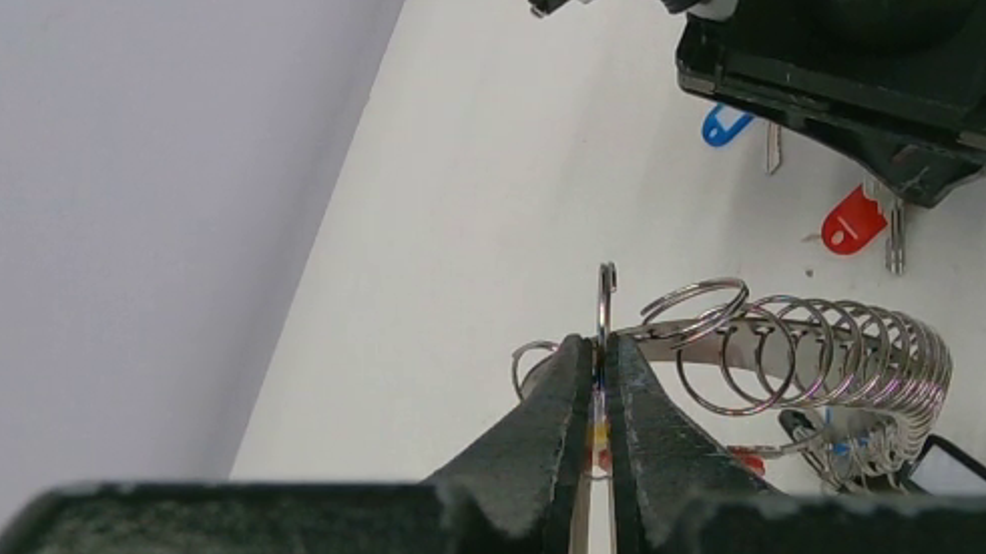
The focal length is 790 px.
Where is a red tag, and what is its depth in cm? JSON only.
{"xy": [856, 221], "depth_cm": 33.0}
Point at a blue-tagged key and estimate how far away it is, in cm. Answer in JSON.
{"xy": [717, 135], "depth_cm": 39.6}
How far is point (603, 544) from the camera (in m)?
0.100
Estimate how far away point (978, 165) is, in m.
0.252
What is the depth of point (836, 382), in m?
0.168
